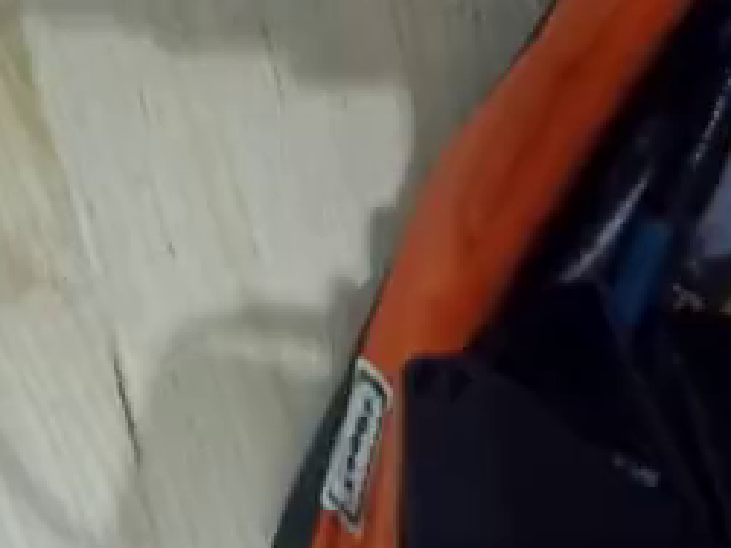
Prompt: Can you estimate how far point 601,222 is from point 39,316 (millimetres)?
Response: 166 millimetres.

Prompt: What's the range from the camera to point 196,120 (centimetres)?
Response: 27.9 centimetres.

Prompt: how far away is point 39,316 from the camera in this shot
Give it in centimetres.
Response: 28.8 centimetres.

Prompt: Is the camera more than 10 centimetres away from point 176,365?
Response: Yep.

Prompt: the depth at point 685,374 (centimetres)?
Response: 17.0 centimetres.

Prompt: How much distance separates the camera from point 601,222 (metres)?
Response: 0.187 metres.

